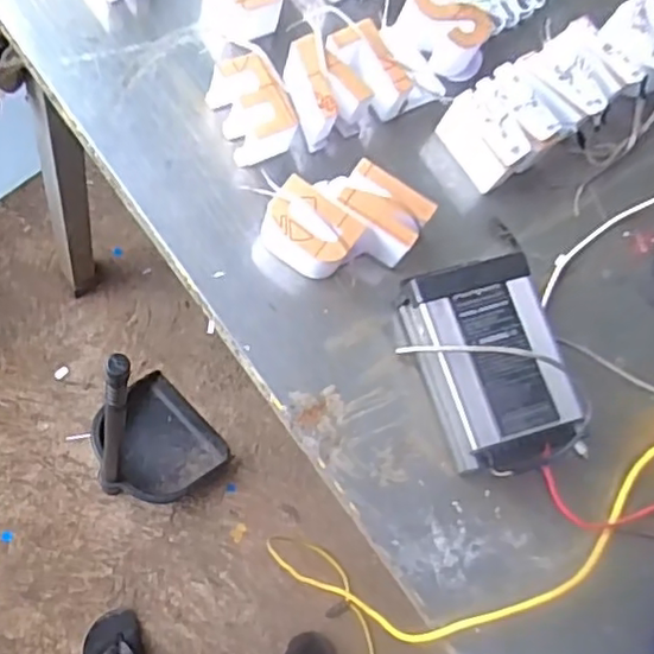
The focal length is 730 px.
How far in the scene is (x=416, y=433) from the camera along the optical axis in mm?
690

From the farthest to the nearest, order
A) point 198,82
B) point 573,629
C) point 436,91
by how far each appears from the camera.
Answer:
point 436,91 > point 198,82 > point 573,629

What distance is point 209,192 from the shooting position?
73.4 cm

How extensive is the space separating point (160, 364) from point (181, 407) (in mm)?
104

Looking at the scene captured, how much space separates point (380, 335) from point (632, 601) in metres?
0.325

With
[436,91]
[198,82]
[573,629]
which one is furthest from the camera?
[436,91]

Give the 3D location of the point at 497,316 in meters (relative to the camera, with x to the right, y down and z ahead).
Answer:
(0.145, -0.003, 0.699)

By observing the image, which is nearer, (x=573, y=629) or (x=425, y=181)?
(x=573, y=629)

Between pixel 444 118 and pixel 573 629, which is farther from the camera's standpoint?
pixel 444 118

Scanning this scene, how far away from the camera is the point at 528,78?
0.806 meters

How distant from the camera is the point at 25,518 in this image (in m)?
1.258

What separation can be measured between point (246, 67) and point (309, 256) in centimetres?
20.5

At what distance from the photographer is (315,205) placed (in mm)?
689

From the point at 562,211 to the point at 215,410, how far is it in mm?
786

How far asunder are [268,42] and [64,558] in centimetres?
94.6

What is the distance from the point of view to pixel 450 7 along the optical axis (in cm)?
81.9

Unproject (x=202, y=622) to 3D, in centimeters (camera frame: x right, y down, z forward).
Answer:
(-22.9, 54.9, 126.5)

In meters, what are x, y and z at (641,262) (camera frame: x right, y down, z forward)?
(0.300, -0.054, 0.815)

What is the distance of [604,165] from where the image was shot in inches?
33.68

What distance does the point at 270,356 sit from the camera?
687mm

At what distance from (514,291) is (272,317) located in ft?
0.712

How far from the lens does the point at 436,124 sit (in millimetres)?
828
